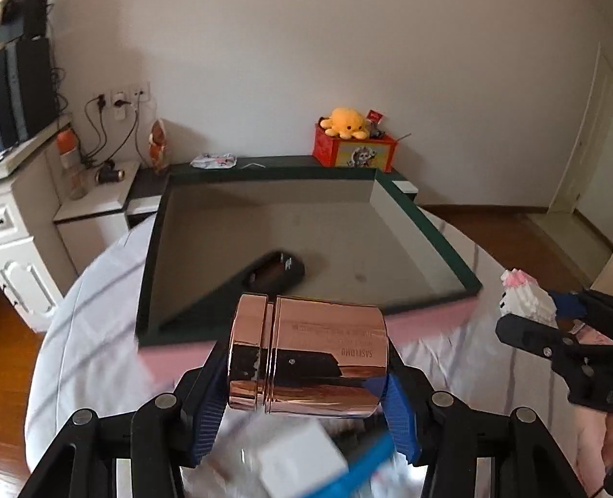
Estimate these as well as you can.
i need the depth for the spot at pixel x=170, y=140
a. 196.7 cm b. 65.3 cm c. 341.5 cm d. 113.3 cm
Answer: d
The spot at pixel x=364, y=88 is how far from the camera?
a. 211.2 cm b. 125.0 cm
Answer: b
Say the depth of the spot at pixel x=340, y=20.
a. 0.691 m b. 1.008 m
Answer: b
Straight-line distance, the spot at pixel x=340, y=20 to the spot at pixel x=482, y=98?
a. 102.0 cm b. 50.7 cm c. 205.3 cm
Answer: a
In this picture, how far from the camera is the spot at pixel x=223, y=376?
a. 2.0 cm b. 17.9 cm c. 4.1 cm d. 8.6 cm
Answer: d
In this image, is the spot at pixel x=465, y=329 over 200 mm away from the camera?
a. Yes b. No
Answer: a
